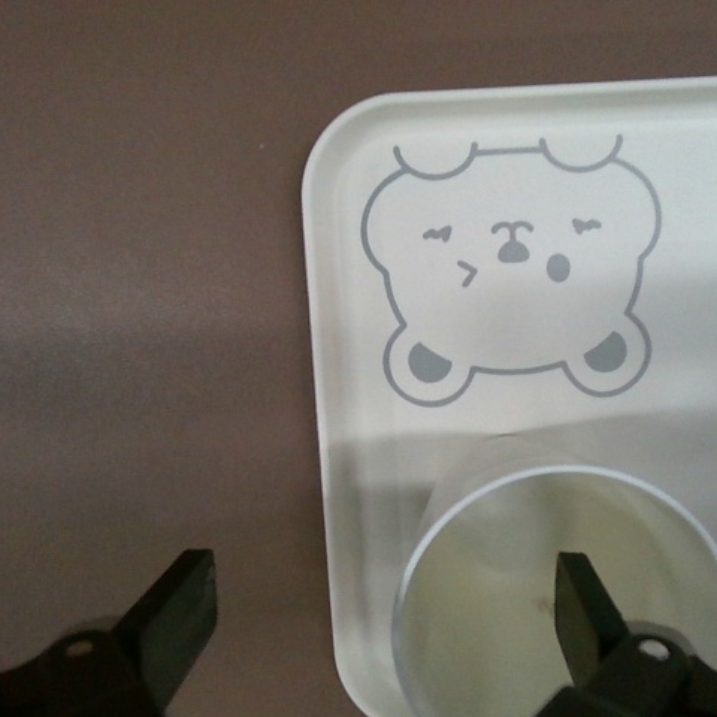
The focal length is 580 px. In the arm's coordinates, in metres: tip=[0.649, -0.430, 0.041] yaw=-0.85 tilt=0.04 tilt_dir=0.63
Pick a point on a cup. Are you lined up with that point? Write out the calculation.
Cup: at (478, 653)
Where the gripper would land: (392, 532)
Error right in the image: about 0.027 m
Error up in the image: about -0.029 m
Image right, in the arm's axes = (cos(yaw), sin(yaw)) = (cos(-0.85), sin(-0.85)) = (0.660, -0.751)
Image up, in the arm's axes = (-sin(yaw), cos(yaw)) = (0.751, 0.660)
Move = error right * image right + error up * image up = 0.027 * (0.660, -0.751) + (-0.029) * (0.751, 0.660) = (-0.004, -0.039) m
Target = tip + move = (0.649, -0.430) + (-0.004, -0.039) = (0.645, -0.469) m
Length of the move = sqrt((-0.004)^2 + (-0.039)^2) = 0.039 m
Lined up (within 0.02 m)? 0.039 >= 0.02, so no
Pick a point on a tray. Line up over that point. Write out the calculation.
Tray: at (634, 275)
Where the gripper would land: (392, 532)
Error right in the image: about 0.086 m
Error up in the image: about 0.089 m
Image right, in the arm's axes = (cos(yaw), sin(yaw)) = (cos(-0.85), sin(-0.85)) = (0.660, -0.751)
Image up, in the arm's axes = (-sin(yaw), cos(yaw)) = (0.751, 0.660)
Move = error right * image right + error up * image up = 0.086 * (0.660, -0.751) + 0.089 * (0.751, 0.660) = (0.124, -0.006) m
Target = tip + move = (0.649, -0.430) + (0.124, -0.006) = (0.773, -0.436) m
Length of the move = sqrt(0.124^2 + (-0.006)^2) = 0.124 m
Lined up to begin with (within 0.02 m)? 0.124 >= 0.02, so no
